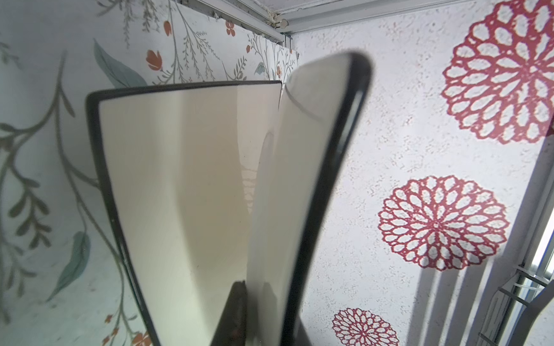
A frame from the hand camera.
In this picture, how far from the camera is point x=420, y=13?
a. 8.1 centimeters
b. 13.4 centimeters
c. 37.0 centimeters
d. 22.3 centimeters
c

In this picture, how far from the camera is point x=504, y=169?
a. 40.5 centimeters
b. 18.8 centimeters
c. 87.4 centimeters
a

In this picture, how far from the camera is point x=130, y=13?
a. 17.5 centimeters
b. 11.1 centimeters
b

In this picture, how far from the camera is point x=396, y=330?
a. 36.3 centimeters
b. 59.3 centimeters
b

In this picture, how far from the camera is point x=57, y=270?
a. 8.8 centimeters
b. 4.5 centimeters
a

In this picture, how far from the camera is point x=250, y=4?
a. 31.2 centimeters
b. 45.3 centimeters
a

